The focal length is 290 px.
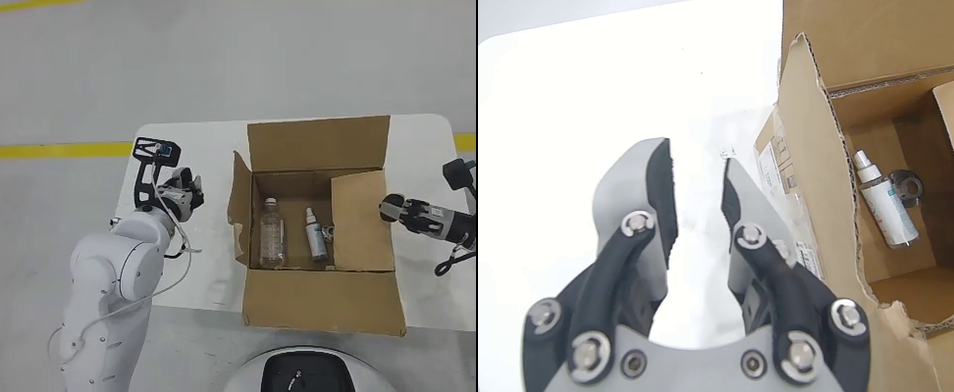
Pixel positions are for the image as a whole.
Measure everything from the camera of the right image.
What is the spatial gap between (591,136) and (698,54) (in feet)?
0.716

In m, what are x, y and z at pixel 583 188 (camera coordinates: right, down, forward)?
(-0.201, -0.011, 0.417)

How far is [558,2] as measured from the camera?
108.6 cm

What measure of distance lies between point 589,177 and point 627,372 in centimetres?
40.3

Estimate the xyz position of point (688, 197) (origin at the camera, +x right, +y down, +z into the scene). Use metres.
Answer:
(-0.040, 0.003, 0.422)

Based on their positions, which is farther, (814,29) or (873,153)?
(873,153)

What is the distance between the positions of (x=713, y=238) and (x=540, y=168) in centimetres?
28.7

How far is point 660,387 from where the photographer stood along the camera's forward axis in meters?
0.058

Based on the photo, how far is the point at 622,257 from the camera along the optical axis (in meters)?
0.075

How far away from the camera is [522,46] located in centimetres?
43.1

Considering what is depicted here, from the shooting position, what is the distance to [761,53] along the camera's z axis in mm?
443

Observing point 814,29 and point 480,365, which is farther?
point 480,365

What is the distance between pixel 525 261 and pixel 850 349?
1.508ft

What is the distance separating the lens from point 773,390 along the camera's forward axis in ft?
0.197

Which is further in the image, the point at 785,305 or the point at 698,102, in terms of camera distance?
the point at 698,102

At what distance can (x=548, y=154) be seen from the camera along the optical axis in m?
0.418

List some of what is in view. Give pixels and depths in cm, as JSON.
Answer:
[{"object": "spray bottle", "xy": [885, 201], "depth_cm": 39.1}]

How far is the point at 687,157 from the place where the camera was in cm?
42.7
